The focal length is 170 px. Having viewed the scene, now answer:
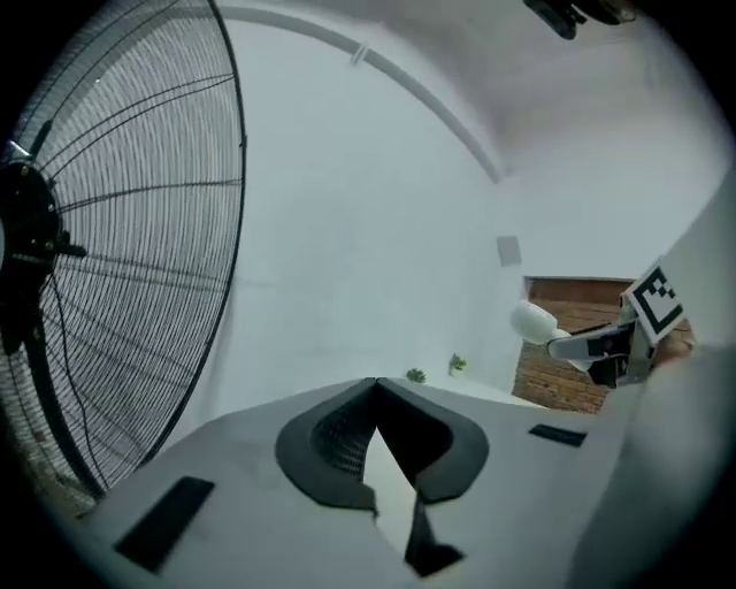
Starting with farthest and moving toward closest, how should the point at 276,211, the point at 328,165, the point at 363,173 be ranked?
the point at 363,173
the point at 328,165
the point at 276,211

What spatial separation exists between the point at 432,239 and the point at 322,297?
47.5cm

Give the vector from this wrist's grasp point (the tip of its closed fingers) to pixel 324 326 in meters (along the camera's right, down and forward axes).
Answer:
(-0.125, 0.028, 0.327)

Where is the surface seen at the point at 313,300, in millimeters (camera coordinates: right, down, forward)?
(-140, 15, 418)

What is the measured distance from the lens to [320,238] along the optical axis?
0.416 metres

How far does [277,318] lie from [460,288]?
2.468 ft

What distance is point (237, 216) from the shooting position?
29.5 cm

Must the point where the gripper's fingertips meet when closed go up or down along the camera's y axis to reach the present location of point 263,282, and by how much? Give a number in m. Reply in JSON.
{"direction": "up", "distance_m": 0.081}

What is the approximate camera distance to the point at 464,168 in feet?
2.526

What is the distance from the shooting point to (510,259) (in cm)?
100.1

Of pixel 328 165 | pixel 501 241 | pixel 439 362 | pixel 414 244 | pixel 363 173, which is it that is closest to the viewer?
pixel 328 165

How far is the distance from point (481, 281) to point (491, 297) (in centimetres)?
20.4

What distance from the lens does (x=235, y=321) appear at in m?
0.322

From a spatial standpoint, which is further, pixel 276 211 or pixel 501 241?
pixel 501 241

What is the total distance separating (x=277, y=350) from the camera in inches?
14.75

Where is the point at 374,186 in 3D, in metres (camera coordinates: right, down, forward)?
(0.012, -0.332, 0.486)

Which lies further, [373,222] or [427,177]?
[427,177]

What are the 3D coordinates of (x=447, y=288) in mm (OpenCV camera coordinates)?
(331, -28, 708)

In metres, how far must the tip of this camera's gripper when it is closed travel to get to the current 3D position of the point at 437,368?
0.724

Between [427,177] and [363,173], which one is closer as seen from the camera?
[363,173]

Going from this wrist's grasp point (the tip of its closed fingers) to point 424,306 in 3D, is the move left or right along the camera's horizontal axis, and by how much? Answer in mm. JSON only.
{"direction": "right", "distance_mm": 196}

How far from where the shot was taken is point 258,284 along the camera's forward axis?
1.137ft

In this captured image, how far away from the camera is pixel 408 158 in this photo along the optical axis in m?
0.554

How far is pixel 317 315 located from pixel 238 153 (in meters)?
0.438

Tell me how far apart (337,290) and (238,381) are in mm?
331

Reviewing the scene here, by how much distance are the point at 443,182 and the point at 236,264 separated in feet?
2.721

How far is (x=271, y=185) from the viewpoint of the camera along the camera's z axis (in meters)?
0.340
